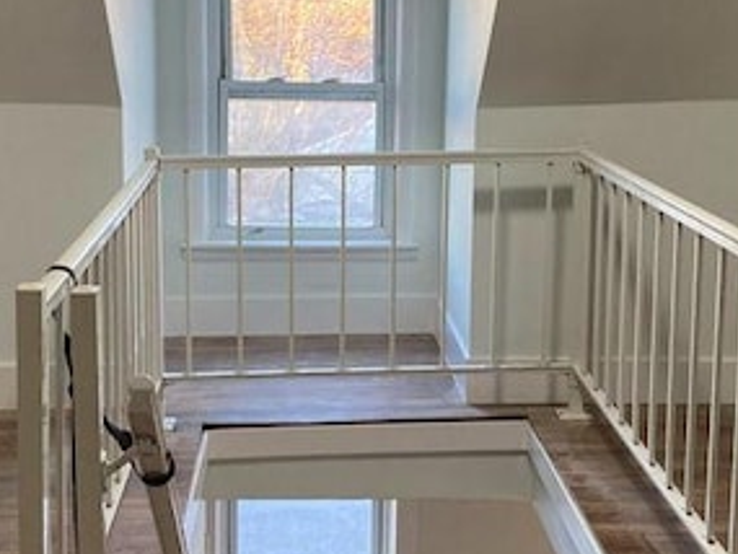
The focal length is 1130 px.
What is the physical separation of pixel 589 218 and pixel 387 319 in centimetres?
118

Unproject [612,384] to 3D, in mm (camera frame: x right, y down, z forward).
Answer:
(782, 341, 3674)

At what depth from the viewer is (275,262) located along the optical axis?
174 inches

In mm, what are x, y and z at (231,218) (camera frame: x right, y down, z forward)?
(-542, -233, 4436)

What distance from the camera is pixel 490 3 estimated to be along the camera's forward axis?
10.8ft

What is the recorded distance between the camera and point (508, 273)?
3.65 m

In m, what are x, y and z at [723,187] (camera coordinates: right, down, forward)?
(1.16, -0.30, 3.71)

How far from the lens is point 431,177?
4417 millimetres

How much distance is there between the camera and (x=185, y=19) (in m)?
4.21

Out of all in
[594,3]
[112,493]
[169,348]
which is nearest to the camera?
[112,493]

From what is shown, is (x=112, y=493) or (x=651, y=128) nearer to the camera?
(x=112, y=493)

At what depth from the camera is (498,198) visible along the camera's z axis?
349cm

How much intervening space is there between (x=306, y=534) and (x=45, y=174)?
2153 millimetres

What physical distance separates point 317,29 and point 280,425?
1642 mm

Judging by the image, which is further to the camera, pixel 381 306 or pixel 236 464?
pixel 381 306

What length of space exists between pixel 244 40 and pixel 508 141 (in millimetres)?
1232

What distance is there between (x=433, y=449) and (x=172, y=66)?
1.81 m

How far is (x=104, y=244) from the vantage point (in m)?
2.20

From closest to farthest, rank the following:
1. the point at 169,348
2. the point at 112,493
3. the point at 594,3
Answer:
the point at 112,493 < the point at 594,3 < the point at 169,348

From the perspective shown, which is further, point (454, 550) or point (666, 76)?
point (454, 550)

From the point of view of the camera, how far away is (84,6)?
318cm

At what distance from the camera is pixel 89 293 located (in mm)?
1722

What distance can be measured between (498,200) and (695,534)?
1.29 m
